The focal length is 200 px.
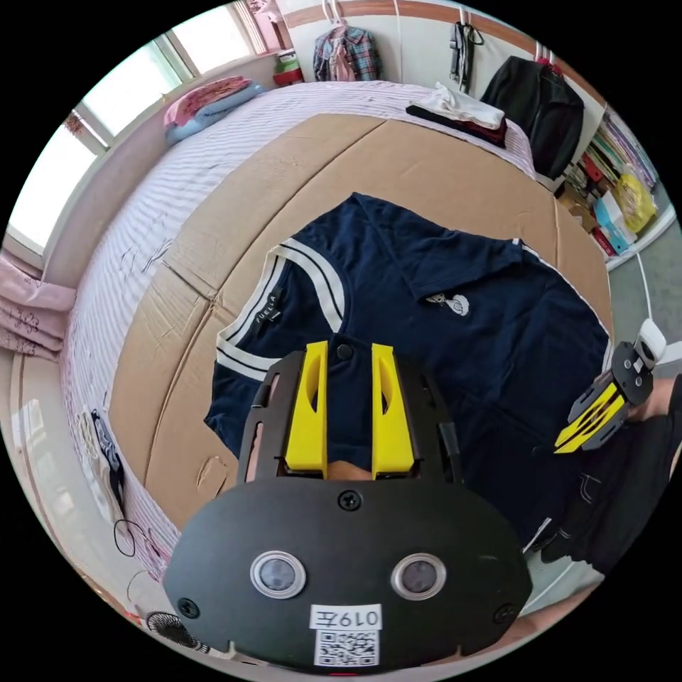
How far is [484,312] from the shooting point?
0.28 metres

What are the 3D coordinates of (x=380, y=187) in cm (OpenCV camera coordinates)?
(8.3, -35.8, 36.2)

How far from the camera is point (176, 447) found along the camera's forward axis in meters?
0.32

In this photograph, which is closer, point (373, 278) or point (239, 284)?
point (373, 278)

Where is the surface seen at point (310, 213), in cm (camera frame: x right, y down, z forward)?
(-7.1, -28.1, 36.7)

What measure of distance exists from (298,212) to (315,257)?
0.476 ft

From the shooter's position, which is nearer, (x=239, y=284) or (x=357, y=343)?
(x=357, y=343)

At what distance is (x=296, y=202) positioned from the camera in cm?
38.0

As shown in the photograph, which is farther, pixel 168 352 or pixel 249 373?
pixel 168 352

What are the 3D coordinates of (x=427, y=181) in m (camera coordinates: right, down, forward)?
(0.198, -0.390, 0.353)

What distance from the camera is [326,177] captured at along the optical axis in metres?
0.39

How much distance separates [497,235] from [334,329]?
40.0 centimetres

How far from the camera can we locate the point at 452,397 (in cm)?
26.2

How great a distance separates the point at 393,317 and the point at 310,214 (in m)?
0.28

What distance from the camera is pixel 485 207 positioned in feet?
1.06

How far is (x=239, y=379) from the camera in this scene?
317mm

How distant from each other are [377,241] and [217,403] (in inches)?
16.18

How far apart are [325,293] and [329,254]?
0.08 metres

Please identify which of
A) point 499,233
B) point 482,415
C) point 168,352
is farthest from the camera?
point 168,352

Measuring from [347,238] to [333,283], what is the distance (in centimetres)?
9.8

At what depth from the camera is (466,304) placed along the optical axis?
0.29 m

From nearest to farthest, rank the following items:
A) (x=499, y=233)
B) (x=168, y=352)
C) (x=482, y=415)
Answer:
(x=482, y=415) → (x=499, y=233) → (x=168, y=352)

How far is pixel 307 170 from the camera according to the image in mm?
398
